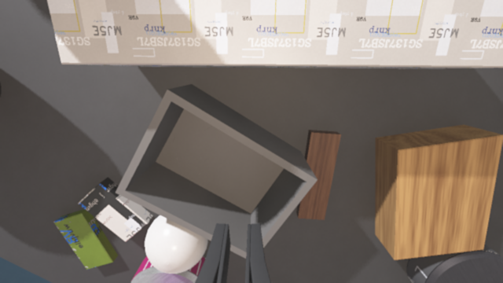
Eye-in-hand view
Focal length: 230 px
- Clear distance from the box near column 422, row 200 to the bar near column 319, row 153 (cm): 3.7 centimeters
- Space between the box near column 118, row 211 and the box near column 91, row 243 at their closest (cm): 1.0 centimeters
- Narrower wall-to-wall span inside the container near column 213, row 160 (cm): 7.6 centimeters
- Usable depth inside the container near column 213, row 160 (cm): 5.5 centimeters
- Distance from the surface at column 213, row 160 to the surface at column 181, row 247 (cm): 7.8 centimeters
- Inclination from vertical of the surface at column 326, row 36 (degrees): 90°
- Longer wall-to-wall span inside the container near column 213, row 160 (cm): 10.8 centimeters
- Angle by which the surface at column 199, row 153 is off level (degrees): 0°
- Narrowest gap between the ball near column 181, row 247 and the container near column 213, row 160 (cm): 1.4 centimeters
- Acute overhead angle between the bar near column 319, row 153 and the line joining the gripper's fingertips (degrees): 85°
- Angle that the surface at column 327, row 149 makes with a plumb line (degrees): 90°
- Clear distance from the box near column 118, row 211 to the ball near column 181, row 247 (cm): 1.0 centimeters
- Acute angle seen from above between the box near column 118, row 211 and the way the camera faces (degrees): 42°
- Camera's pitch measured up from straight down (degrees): 17°
